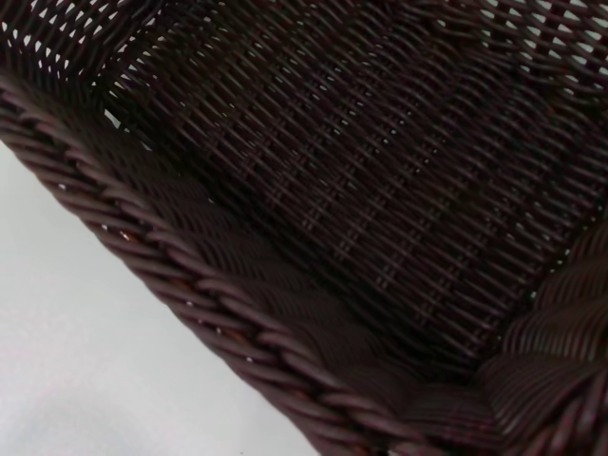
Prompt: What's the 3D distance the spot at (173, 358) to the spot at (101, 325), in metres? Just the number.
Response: 0.042

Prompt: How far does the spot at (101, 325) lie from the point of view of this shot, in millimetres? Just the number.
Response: 284

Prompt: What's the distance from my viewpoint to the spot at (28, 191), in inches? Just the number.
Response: 12.3

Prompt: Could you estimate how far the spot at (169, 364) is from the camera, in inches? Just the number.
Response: 10.7

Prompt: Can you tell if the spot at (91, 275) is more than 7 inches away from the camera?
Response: yep

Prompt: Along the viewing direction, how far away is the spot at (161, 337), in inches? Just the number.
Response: 10.9

